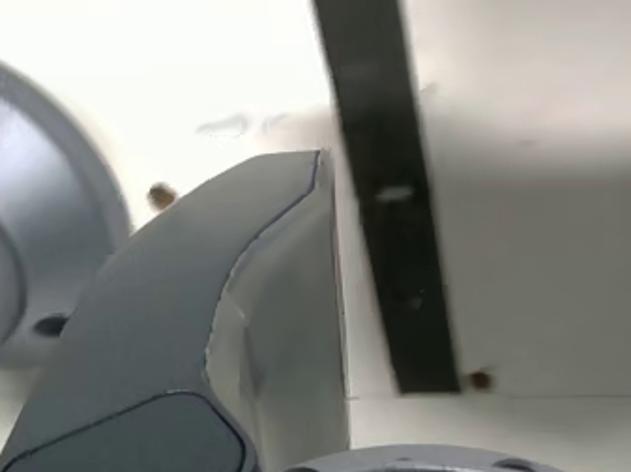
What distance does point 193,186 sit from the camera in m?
0.20

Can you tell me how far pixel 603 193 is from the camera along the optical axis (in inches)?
6.83

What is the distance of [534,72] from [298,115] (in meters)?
0.06

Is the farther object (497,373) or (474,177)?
(497,373)

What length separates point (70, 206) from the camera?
0.19 meters

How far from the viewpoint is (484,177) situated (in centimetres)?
17.7

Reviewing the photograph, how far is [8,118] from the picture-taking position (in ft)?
0.59

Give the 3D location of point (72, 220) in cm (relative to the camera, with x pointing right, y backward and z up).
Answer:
(-6.4, -19.2, 0.4)

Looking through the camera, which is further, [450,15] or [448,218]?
[448,218]

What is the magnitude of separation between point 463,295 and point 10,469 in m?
0.14

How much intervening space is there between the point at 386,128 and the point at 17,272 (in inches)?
4.06

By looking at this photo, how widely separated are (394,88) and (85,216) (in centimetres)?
8.7

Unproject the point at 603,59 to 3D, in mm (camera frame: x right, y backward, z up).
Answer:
(63, -157, 38)

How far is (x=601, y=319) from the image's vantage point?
7.58 inches

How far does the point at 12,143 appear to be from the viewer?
18.3 centimetres

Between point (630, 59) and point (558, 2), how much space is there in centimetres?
2.0

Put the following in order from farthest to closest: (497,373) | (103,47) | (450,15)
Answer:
(497,373), (103,47), (450,15)

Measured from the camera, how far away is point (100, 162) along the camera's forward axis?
0.637ft

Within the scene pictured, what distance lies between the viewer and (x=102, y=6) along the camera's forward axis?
0.567 feet

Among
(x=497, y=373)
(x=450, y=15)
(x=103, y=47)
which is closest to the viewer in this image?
(x=450, y=15)

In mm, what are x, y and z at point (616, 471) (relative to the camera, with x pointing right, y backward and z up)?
(92, -220, -71)

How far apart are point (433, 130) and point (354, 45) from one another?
1.08 inches

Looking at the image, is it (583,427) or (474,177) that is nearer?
(474,177)
